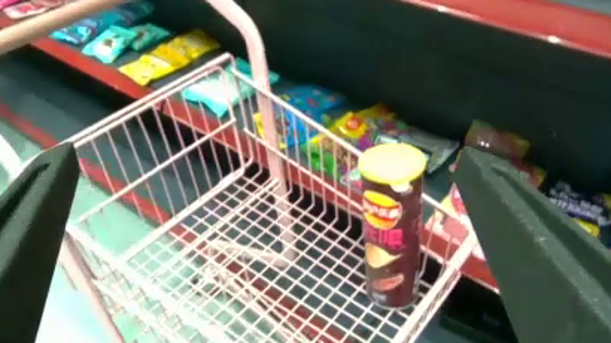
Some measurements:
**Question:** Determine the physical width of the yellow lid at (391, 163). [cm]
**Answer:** 6.7 cm

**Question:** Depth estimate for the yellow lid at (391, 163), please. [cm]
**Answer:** 50.3 cm

